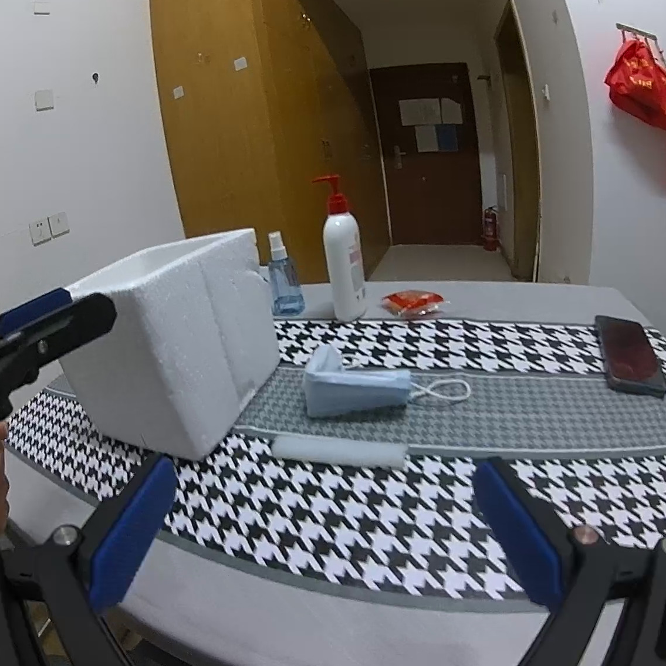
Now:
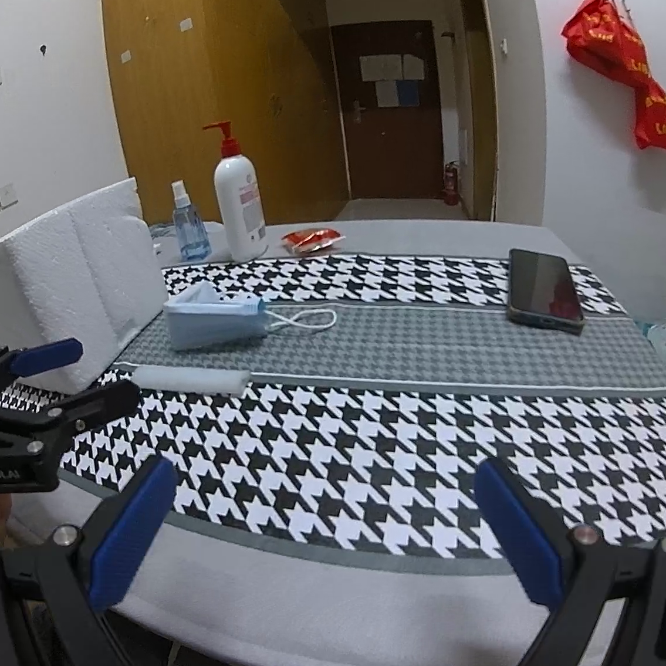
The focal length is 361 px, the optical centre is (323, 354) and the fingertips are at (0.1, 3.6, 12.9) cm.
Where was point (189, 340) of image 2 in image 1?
[329, 408]
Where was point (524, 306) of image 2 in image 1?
[620, 374]
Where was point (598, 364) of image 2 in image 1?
out of view
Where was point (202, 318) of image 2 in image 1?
[352, 389]
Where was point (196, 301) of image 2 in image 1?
[332, 368]
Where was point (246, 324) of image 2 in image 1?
[396, 397]
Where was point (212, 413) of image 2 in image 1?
[377, 487]
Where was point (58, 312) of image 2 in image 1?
[187, 373]
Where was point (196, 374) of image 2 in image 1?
[350, 446]
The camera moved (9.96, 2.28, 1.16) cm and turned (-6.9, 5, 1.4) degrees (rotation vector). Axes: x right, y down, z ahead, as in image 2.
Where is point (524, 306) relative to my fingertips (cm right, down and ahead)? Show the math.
Same point in image 1: (620, 374)
Lens distortion: too large to triangulate
Depth by eye ≈ 29.0 cm
Right of the camera ≈ 18.3 cm
Down from the camera ≈ -4.5 cm
Offset = (right, down, depth) − fingertips = (18.3, -4.5, 29.0) − (0.1, 3.6, 12.9) = (18.2, -8.1, 16.1) cm
Between the fingers? no
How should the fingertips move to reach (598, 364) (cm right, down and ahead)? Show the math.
Same point in image 1: out of view, so can't triangulate
Depth by eye ≈ 23.1 cm
Right of the camera ≈ 22.5 cm
Down from the camera ≈ 0.8 cm
Offset = (right, down, depth) − fingertips = (22.5, 0.8, 23.1) − (0.1, 3.6, 12.9) = (22.4, -2.8, 10.2) cm
Between the fingers? no
